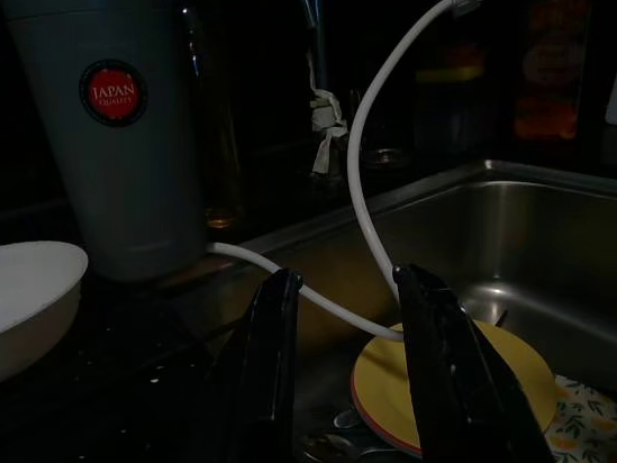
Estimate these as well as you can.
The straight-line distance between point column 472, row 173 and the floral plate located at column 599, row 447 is fifteen inches.
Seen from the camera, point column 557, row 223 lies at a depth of twenty-four inches.
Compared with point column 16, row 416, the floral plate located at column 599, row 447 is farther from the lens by seven inches.
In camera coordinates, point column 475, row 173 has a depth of twenty-seven inches.
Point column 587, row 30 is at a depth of twenty-five inches.
